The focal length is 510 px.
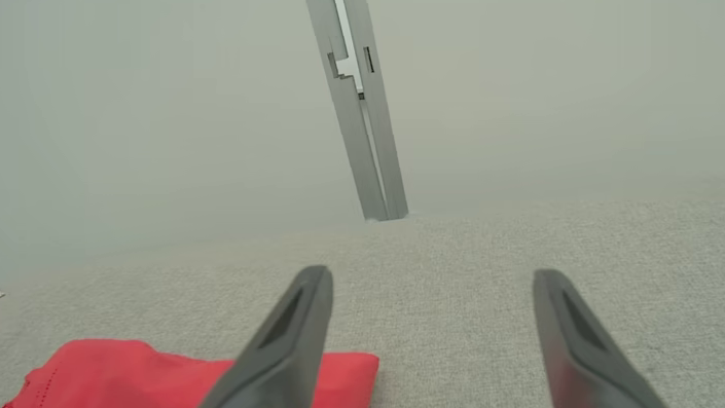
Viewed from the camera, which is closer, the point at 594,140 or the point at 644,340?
the point at 644,340

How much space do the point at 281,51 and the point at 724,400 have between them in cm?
69.9

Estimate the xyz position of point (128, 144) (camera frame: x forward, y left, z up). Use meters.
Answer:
(0.877, 0.381, 0.096)

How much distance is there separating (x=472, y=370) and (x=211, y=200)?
69.9 centimetres

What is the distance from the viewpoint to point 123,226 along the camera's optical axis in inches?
37.24

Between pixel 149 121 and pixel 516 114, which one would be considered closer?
pixel 516 114

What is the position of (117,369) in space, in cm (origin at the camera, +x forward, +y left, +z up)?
(27.2, 12.7, -8.7)

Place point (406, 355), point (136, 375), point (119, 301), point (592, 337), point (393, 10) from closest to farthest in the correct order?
point (592, 337)
point (136, 375)
point (406, 355)
point (119, 301)
point (393, 10)

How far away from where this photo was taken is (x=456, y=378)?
278 mm

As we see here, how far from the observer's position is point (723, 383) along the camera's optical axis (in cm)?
23.2

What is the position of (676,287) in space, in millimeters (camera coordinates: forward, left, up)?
(307, -202, -53)

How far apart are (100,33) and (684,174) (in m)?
0.91

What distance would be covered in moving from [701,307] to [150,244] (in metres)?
0.89

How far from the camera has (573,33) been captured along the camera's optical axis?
690mm

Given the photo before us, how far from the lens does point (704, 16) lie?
0.65m

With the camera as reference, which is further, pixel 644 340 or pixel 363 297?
pixel 363 297

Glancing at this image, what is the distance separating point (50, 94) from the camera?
0.86 meters

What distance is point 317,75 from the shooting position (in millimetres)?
779

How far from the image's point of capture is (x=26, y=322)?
0.48 metres

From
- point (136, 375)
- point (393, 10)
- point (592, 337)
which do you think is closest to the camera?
point (592, 337)

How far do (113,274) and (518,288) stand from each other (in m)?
0.41

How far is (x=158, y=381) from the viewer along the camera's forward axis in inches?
10.19

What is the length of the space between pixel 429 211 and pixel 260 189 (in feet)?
0.93
